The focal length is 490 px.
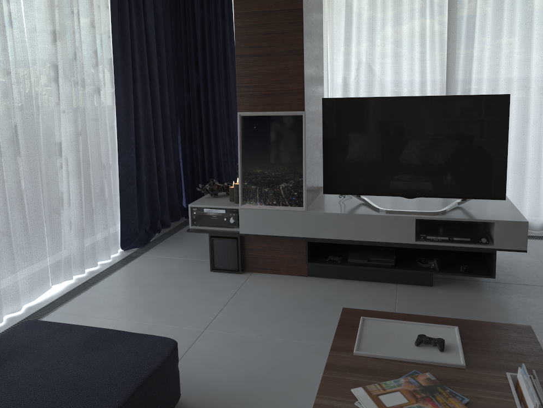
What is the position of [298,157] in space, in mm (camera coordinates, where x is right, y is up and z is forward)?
(191, 329, 3395)

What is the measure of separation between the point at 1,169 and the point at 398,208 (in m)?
2.59

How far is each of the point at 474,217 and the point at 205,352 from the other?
1876 mm

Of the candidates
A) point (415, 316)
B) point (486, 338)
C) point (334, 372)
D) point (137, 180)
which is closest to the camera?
point (334, 372)

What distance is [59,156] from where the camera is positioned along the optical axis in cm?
336

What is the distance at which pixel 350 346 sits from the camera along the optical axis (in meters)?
2.00

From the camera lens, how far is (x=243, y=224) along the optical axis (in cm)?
359

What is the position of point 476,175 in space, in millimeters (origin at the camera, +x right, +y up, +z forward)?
(1382, 190, 3267)

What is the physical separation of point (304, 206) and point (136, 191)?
1708 millimetres

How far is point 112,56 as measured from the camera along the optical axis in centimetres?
391

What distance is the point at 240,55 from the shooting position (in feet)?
11.0

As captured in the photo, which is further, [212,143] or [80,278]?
[212,143]

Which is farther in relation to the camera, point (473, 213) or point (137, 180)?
point (137, 180)

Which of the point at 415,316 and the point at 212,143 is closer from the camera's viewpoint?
the point at 415,316

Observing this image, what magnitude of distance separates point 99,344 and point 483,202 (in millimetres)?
2748

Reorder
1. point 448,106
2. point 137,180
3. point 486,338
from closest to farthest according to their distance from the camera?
point 486,338, point 448,106, point 137,180

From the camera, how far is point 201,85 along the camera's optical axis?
4.92 meters

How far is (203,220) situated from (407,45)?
99.4 inches

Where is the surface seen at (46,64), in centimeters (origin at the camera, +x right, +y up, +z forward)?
(-153, 95, 323)

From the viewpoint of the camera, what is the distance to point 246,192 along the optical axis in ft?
11.6

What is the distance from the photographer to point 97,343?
85.0 inches

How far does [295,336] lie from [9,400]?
147 centimetres

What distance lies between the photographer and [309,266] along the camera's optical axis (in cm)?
359
